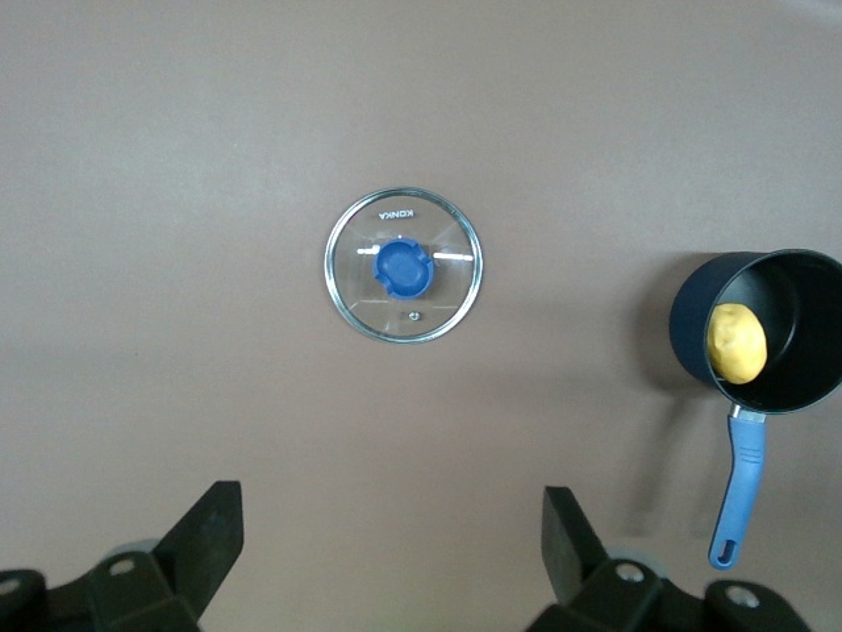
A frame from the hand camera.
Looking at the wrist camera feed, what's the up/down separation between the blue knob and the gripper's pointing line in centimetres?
8.2 up

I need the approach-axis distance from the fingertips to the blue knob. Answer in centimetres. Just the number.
35.5

